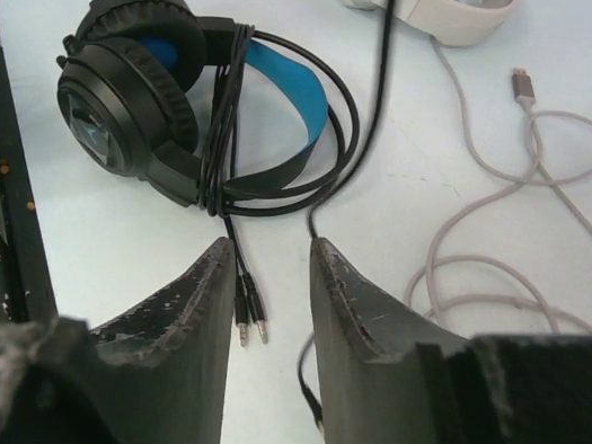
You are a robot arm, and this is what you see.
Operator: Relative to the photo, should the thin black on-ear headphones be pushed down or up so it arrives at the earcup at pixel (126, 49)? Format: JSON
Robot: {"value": "up"}
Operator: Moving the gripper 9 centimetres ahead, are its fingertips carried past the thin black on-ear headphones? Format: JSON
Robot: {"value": false}
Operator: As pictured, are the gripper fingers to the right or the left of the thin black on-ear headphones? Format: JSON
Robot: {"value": "right"}
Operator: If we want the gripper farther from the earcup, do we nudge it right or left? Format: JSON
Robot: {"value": "right"}
